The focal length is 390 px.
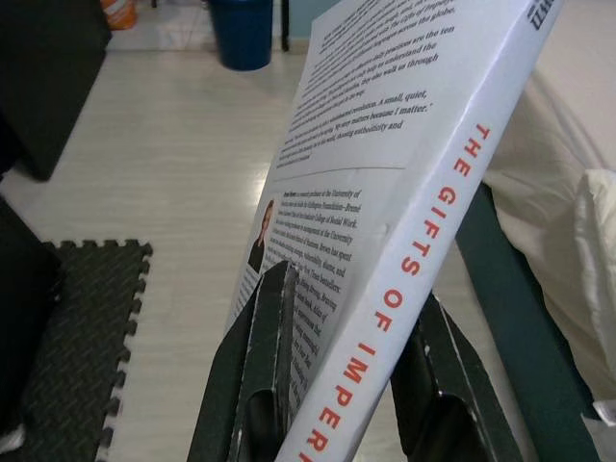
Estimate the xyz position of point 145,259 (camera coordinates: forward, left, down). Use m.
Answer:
(0.966, 0.407, 0.064)

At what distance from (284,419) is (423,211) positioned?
0.04 metres

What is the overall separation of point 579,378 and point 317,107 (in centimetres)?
66.5

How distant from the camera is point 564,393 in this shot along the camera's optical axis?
646 millimetres

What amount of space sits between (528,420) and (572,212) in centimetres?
42.0

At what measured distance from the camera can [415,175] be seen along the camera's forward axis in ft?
0.25

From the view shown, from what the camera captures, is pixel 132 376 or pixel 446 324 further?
pixel 132 376

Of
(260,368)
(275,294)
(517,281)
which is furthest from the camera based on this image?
(517,281)

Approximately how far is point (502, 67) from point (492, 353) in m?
0.90

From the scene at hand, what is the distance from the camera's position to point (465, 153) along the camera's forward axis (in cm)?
7.2

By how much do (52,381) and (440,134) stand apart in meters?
0.95

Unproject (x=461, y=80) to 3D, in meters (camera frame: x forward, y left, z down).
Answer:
(0.079, -0.030, -0.031)

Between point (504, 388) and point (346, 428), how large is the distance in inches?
34.55

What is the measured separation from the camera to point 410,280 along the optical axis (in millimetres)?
69

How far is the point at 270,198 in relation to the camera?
0.20 metres

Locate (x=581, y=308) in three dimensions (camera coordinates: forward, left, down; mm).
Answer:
(574, -392, 109)

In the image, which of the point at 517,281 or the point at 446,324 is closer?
the point at 446,324

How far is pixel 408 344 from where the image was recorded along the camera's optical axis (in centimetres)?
7.5

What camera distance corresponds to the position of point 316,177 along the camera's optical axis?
142 millimetres

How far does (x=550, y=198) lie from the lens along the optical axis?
0.67 metres

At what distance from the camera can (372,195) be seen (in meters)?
0.10

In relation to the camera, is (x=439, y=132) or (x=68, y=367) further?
(x=68, y=367)

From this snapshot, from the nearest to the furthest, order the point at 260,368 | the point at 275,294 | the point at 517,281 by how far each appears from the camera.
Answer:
the point at 260,368 → the point at 275,294 → the point at 517,281
